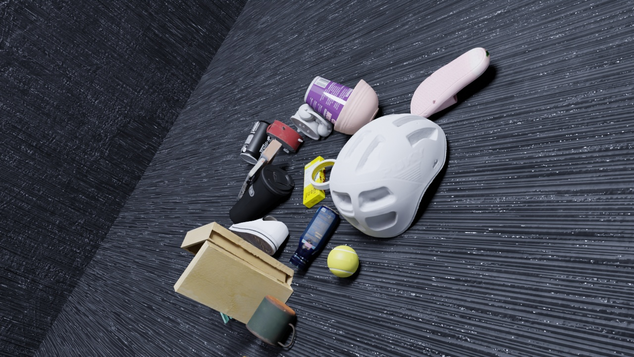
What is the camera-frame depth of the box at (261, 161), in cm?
141.5
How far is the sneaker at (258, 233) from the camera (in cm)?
127.3
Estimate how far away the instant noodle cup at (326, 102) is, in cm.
128.0
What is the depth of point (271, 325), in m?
0.955
